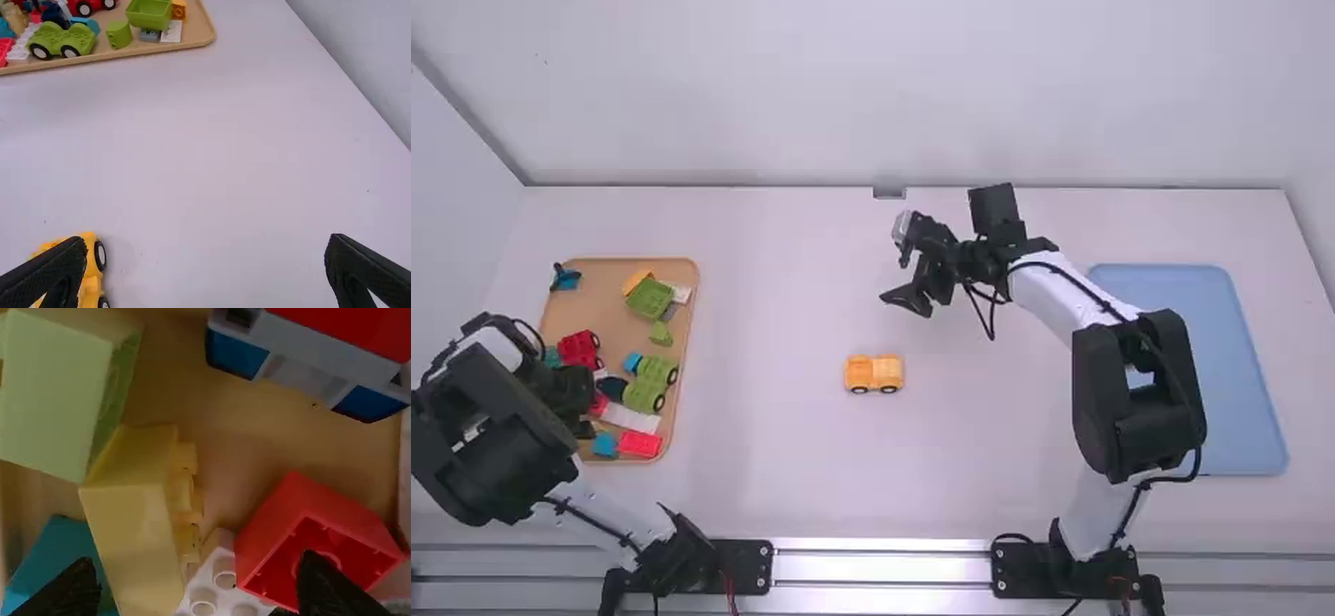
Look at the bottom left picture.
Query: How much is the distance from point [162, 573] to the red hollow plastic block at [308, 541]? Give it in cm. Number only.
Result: 3.9
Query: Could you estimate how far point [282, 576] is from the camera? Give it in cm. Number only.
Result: 10.2
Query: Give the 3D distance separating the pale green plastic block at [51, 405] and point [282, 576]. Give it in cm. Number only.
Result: 7.6
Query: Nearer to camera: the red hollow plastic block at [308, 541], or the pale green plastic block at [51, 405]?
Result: pale green plastic block
